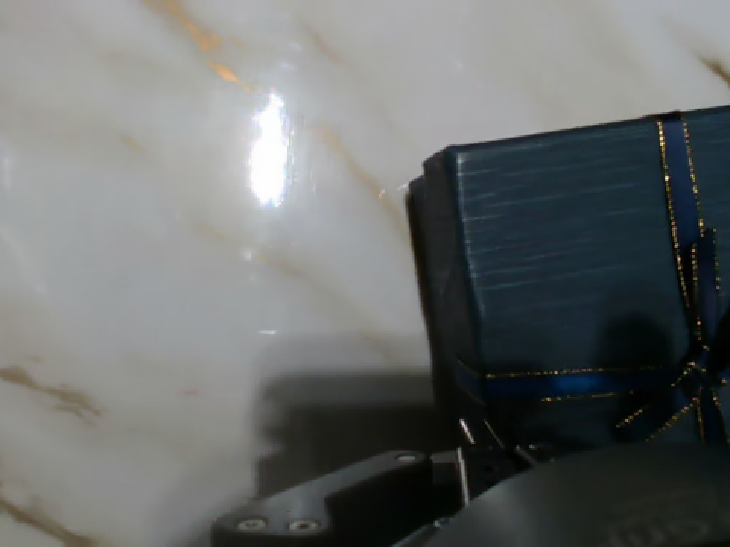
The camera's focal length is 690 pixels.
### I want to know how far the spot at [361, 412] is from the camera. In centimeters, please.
28.8 cm

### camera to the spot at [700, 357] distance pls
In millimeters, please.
216 mm

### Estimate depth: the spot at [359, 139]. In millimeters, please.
285 mm

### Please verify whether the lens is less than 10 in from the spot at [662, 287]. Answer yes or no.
yes

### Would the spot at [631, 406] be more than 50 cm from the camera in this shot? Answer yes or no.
no

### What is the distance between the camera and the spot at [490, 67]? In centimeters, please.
29.2 cm

